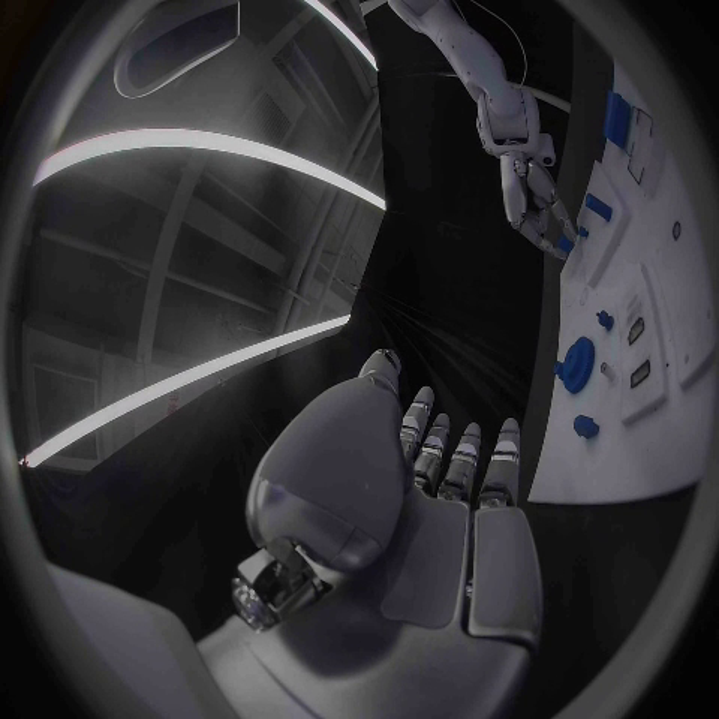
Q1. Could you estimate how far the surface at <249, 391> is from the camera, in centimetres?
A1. 83.3 centimetres

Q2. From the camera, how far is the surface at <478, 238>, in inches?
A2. 42.4 inches

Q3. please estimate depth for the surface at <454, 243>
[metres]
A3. 1.183 metres

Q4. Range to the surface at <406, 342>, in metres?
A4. 1.185 metres

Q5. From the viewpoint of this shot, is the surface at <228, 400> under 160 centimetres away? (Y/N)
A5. Y

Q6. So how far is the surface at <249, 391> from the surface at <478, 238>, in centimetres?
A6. 147.5 centimetres

